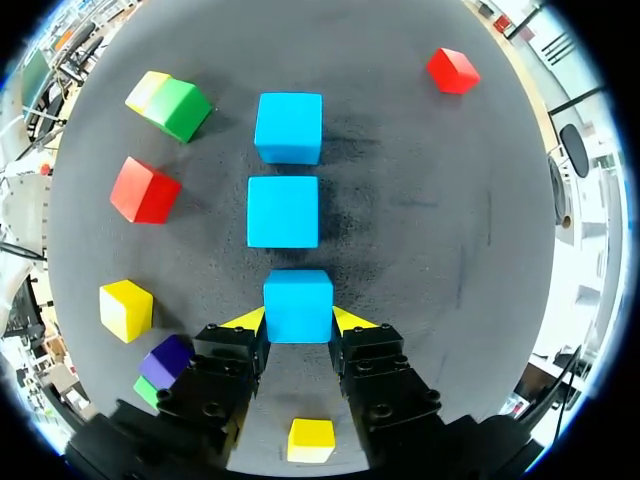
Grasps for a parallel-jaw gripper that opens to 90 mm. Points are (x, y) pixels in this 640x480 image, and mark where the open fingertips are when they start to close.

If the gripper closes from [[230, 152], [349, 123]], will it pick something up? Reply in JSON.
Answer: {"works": true}

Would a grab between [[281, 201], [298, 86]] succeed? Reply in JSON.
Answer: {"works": false, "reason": "blocked"}

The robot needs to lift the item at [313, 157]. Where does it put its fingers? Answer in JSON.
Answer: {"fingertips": [[245, 138], [338, 139]]}

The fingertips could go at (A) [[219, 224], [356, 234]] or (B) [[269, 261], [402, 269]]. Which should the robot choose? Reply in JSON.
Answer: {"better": "A", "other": "finger_hits_object"}

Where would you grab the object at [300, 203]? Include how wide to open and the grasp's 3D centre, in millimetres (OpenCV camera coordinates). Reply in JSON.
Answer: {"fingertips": [[239, 215], [335, 215]], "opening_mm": 51, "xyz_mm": [-10, -9, 109]}

